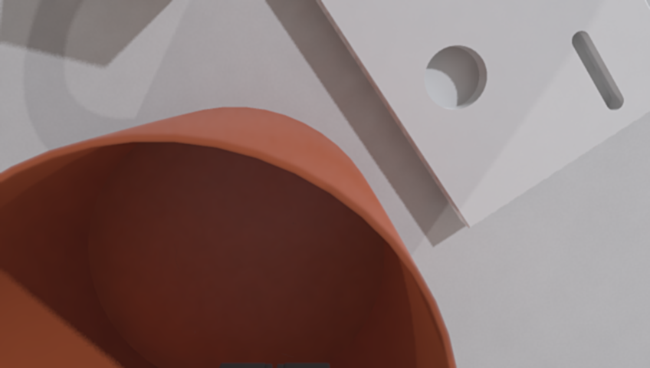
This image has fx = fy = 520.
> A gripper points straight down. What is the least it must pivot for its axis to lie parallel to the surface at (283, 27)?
90 degrees.
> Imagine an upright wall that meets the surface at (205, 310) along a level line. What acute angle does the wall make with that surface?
90 degrees.
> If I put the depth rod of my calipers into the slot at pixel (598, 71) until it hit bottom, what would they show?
0.6 cm.
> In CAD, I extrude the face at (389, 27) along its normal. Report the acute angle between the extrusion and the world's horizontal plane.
90 degrees.
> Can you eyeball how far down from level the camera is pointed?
78 degrees.
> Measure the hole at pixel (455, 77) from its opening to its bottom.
0.7 cm.
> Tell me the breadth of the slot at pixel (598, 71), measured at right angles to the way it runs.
0.5 cm.
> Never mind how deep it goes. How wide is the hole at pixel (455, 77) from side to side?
1.7 cm.
